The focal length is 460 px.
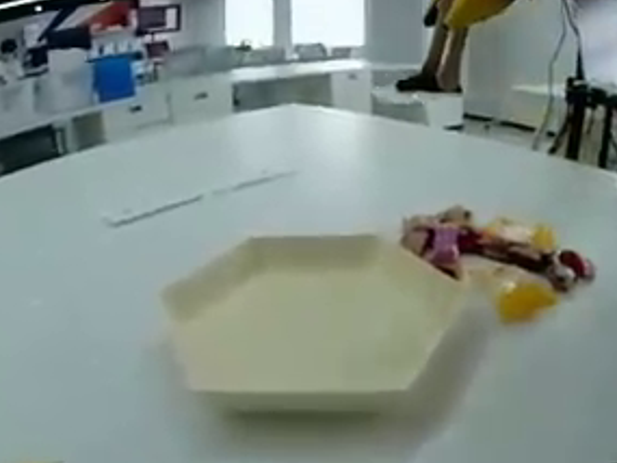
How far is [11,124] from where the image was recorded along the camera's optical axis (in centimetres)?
198.0

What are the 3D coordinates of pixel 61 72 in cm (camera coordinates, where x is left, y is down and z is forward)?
(135.6, -89.9, 215.0)

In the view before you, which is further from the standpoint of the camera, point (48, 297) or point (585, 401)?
point (48, 297)

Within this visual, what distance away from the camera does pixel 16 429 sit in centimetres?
23.7

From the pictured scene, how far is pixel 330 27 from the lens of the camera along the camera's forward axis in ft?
18.568

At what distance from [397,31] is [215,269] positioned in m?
4.365

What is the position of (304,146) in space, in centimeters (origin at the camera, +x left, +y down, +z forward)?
(0.9, -16.4, 87.1)

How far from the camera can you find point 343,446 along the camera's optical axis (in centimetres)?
22.9

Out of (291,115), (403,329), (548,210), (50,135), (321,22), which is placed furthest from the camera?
(321,22)

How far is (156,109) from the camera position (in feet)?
7.882

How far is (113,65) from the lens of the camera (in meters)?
2.282

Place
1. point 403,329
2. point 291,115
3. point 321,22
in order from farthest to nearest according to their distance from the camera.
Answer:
1. point 321,22
2. point 291,115
3. point 403,329

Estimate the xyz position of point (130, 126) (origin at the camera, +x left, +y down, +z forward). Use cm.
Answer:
(97.2, -58.8, 233.9)

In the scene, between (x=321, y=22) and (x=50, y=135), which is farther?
(x=321, y=22)

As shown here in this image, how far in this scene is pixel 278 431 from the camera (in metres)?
0.242

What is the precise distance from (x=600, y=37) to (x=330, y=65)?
2.900 meters

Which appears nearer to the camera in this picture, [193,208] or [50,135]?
[193,208]

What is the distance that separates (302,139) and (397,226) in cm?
47.7

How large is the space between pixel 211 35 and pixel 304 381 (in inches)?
262.78

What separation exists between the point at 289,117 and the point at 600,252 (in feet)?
2.979

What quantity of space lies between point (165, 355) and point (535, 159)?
737mm

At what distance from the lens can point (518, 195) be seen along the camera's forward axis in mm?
589

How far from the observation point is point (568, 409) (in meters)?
0.234
